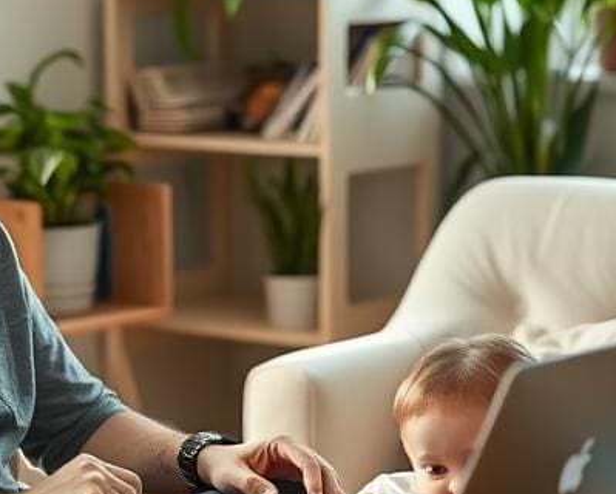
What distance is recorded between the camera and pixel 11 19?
3891 mm

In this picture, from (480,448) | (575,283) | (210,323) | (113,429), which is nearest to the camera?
(480,448)

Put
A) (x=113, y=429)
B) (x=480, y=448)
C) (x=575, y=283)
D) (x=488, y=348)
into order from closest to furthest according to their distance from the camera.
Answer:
(x=480, y=448) < (x=488, y=348) < (x=113, y=429) < (x=575, y=283)

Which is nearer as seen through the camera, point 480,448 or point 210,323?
point 480,448

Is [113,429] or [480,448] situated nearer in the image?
[480,448]

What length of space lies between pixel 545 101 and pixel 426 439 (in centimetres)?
198

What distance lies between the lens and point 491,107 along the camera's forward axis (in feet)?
12.7

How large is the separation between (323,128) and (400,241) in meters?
0.46

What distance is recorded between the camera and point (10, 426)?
2400 mm

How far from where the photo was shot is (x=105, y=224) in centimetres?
382

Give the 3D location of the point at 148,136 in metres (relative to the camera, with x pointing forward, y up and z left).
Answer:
(4.00, 0.21, 0.31)

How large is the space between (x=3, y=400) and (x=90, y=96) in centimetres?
178

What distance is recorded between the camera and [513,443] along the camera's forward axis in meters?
1.41

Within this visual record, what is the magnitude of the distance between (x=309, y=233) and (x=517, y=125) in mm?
453

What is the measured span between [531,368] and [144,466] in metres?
1.15

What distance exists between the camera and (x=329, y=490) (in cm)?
223

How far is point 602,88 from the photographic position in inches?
157

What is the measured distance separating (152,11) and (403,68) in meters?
0.53

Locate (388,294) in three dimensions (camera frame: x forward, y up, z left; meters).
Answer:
(4.21, -0.10, -0.16)

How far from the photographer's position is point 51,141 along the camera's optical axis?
365 cm

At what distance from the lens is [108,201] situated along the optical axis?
155 inches

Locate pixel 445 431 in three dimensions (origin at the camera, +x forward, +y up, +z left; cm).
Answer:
(201, -18, -13)

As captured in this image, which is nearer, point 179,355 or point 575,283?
point 575,283
